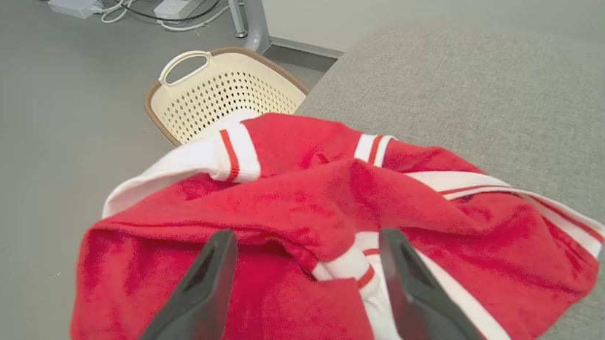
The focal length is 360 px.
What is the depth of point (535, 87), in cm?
27.2
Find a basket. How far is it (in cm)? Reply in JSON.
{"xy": [238, 87], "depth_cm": 75.4}
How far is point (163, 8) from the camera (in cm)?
119.4
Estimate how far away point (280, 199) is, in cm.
12.7
